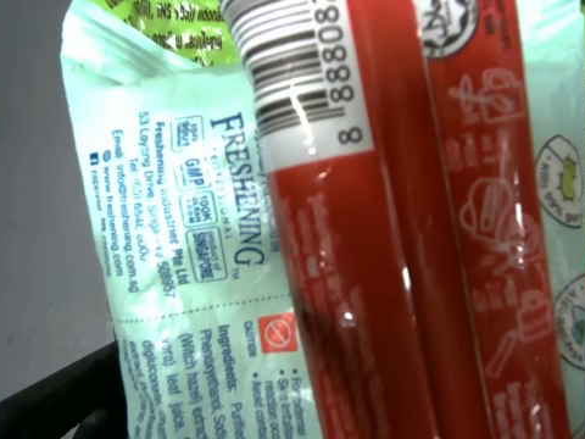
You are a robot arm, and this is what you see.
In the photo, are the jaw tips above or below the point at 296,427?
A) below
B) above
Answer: B) above
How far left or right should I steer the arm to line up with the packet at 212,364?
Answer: left: 0.7 inches
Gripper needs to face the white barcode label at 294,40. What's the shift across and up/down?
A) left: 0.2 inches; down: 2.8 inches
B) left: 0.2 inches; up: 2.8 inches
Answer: B) left: 0.2 inches; up: 2.8 inches
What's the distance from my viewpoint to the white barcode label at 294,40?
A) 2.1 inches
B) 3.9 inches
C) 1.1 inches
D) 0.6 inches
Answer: A) 2.1 inches
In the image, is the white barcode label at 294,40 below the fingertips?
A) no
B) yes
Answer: A) no
